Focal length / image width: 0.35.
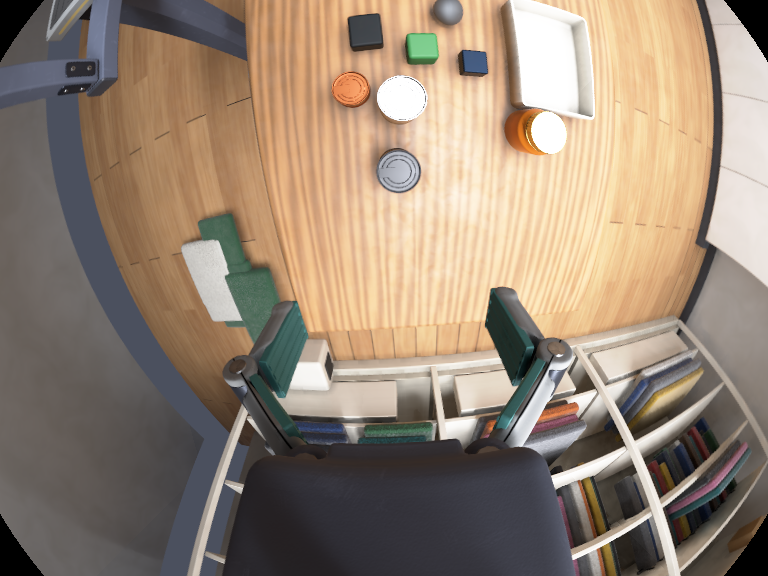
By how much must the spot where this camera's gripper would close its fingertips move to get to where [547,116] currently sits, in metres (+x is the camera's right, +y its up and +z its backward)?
(0.223, 0.253, -0.137)

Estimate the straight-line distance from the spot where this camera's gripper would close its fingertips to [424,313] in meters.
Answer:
0.44

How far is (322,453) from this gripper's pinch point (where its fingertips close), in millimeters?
83

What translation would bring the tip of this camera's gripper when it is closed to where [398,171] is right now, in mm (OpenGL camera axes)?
(14, 172, -208)

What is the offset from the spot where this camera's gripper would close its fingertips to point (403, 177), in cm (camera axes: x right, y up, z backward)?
(2.1, 16.5, -21.2)

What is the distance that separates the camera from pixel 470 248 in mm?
483

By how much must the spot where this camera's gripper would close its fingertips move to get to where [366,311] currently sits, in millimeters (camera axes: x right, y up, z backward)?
(-42, -37, -428)

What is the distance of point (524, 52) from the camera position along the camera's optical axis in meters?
0.28

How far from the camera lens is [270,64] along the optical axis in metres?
0.31

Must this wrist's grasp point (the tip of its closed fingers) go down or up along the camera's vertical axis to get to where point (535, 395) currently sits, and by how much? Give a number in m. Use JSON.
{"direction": "down", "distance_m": 0.023}

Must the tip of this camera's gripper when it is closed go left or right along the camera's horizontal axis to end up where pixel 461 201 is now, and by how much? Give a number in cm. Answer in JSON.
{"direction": "right", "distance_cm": 12.9}

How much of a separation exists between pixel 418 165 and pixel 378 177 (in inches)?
2.26

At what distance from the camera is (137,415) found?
175.3cm

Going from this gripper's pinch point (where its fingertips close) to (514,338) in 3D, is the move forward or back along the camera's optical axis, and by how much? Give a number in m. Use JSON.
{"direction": "back", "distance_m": 0.037}

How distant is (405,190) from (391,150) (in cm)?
6.5

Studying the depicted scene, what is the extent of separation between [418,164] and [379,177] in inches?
2.22

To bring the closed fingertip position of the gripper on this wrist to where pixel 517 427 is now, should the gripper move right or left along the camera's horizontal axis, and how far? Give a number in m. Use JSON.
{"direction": "right", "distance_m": 0.035}

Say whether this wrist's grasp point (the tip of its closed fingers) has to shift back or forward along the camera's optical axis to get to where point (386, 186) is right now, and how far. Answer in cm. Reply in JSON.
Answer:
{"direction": "forward", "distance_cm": 21.9}

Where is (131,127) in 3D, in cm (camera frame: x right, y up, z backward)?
(-143.9, 91.5, -83.8)

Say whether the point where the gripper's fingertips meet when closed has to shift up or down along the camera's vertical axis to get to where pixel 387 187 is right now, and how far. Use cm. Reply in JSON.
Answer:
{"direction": "up", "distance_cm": 15.3}
